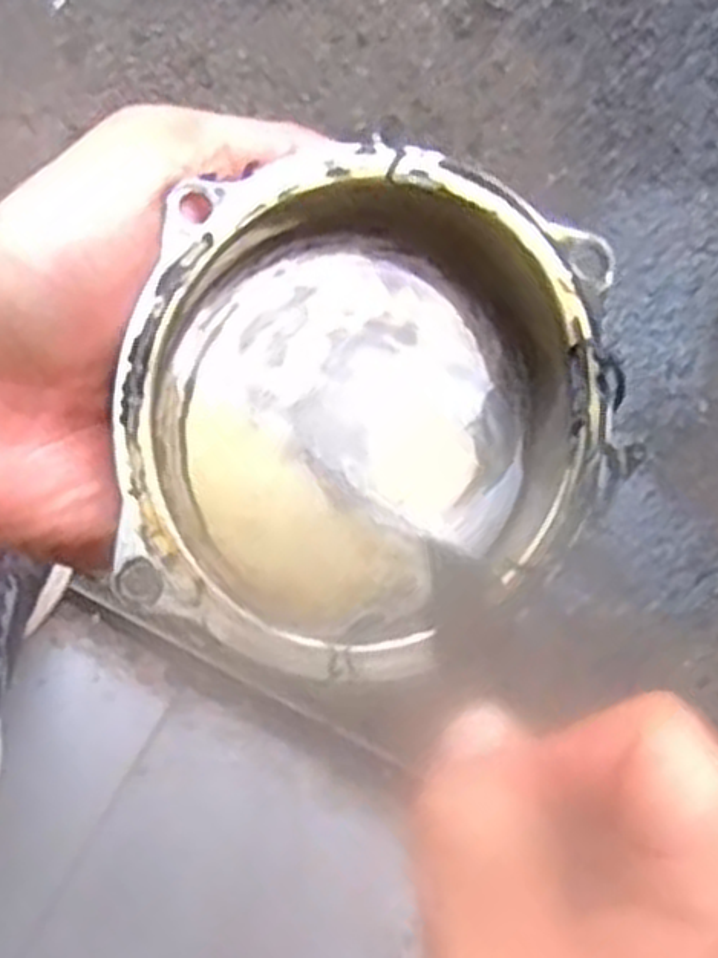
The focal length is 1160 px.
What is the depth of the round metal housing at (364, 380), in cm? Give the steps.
Endpoints: (364, 142), (364, 687)
Real size: about 11.6 cm
Apparent size = 687 - 142 = 545 px
Depth = focal length * real size / apparent size = 1160 * 11.6 / 545 = 24.7 cm
